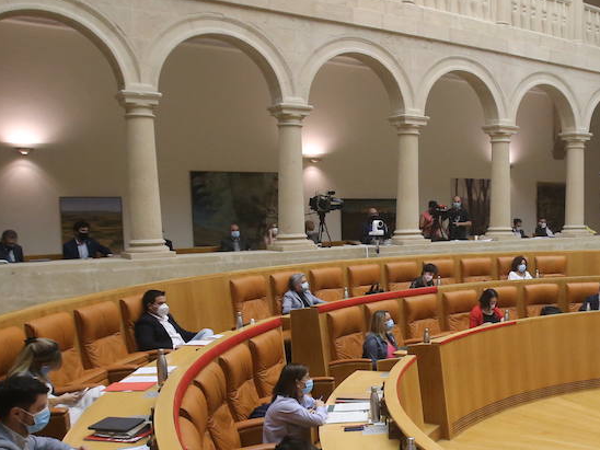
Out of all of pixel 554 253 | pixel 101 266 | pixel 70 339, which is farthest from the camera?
pixel 554 253

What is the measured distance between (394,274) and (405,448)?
687cm

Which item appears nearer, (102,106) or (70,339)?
(70,339)

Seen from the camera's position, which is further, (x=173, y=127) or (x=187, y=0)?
(x=173, y=127)

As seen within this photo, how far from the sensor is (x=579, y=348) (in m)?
7.16

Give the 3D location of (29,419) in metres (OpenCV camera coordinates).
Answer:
(-1.23, 0.95, 3.50)

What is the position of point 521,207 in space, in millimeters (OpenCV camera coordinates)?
(6117, -509, 17668)

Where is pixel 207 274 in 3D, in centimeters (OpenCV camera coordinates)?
(-119, 73, 995)

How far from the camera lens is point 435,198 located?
1626 cm

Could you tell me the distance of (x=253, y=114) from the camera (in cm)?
1461

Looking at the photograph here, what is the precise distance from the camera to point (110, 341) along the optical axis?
7.27m

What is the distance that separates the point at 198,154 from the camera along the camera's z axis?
14201mm

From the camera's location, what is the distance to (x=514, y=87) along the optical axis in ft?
42.3

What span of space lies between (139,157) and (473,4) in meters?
6.73

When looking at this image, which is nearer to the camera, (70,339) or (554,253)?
(70,339)

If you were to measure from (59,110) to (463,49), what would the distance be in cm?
724

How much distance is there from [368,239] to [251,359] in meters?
7.58

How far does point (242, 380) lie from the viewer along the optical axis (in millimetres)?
5574

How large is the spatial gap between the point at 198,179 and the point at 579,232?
792cm

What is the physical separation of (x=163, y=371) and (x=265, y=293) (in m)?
3.92

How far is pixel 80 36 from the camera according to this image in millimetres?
13657

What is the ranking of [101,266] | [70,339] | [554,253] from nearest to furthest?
[70,339] → [101,266] → [554,253]

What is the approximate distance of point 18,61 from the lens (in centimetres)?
1310
